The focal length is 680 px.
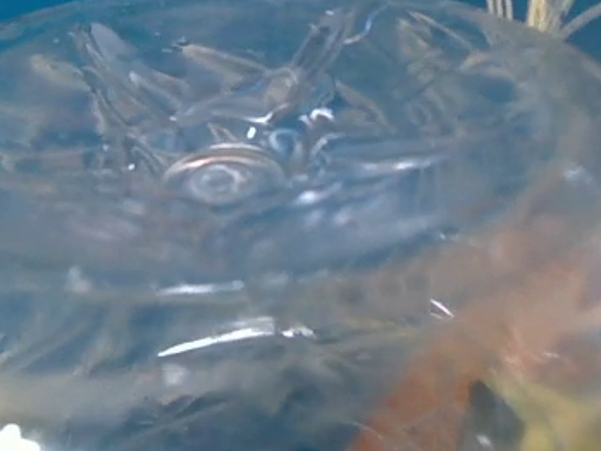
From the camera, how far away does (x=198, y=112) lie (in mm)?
144

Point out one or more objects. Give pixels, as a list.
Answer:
- held bottle [223, 234]

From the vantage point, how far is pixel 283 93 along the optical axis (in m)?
0.152

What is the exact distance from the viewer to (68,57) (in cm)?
12.5

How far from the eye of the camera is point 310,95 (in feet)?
0.511

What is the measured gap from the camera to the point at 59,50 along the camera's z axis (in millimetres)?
123

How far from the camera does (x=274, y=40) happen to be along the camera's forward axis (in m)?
0.146

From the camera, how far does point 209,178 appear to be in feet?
0.491

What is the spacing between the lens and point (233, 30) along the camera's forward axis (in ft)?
0.458
